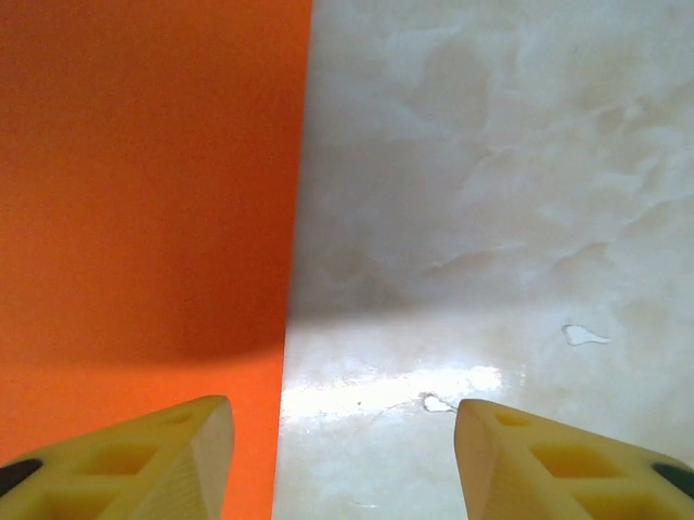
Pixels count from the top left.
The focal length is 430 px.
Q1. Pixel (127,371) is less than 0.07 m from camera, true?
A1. no

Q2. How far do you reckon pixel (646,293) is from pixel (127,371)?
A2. around 0.165 m

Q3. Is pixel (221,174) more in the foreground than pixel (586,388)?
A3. yes

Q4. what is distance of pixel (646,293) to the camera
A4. around 0.138 m

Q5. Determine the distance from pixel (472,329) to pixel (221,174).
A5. around 0.088 m

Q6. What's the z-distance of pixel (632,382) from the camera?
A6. around 0.144 m

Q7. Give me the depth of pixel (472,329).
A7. around 0.134 m

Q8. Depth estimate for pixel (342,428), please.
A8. around 0.136 m

